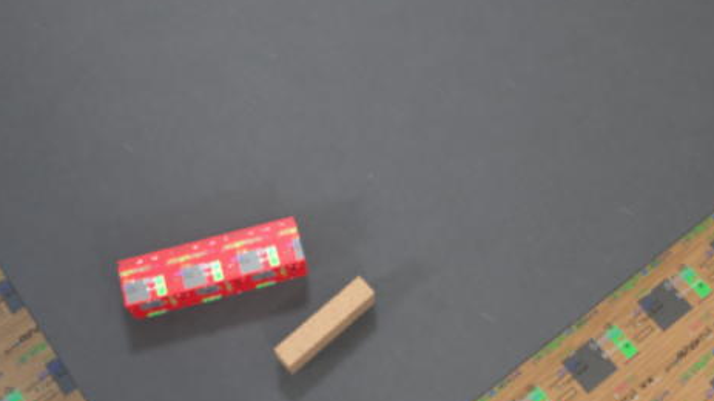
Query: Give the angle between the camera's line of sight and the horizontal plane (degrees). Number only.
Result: 69
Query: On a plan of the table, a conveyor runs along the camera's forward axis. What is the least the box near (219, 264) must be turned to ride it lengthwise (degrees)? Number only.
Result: 75
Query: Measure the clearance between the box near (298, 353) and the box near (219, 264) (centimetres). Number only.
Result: 5.6
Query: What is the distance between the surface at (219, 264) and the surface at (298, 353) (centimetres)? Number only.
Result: 14.3
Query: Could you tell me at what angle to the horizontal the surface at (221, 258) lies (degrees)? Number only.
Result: 0
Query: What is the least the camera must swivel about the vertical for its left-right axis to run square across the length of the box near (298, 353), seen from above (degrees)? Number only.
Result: 48
